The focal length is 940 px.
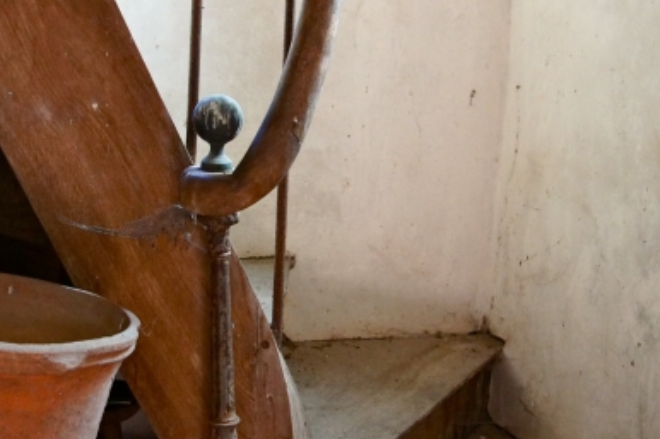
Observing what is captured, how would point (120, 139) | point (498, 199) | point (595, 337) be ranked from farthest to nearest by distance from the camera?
point (498, 199) → point (595, 337) → point (120, 139)

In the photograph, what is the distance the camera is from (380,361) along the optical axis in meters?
2.61

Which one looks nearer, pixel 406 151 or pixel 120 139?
pixel 120 139

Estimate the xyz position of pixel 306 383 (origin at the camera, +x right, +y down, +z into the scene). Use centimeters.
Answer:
(-6, 42, 241)

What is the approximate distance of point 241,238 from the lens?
8.46 feet

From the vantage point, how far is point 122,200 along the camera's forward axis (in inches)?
59.4

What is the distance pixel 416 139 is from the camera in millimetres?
2735

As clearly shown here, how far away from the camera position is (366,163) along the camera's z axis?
2697 millimetres

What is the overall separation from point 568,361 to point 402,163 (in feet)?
2.37

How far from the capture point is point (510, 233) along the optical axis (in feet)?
9.06

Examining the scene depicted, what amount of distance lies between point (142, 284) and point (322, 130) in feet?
3.89

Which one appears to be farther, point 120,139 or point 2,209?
point 2,209

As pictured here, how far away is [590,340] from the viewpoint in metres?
2.40

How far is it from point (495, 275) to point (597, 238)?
51 cm

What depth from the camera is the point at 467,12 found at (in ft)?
8.90

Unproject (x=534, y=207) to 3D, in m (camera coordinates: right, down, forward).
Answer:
(0.57, -0.03, 2.65)

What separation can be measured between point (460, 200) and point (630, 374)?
772 millimetres

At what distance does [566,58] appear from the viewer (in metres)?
2.50

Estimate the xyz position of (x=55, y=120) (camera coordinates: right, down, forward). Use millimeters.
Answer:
(-429, -155, 1460)

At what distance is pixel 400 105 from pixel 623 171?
2.26 feet

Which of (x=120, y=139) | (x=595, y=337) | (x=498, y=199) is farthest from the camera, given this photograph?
(x=498, y=199)

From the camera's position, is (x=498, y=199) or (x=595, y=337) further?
(x=498, y=199)

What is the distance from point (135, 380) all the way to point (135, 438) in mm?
898
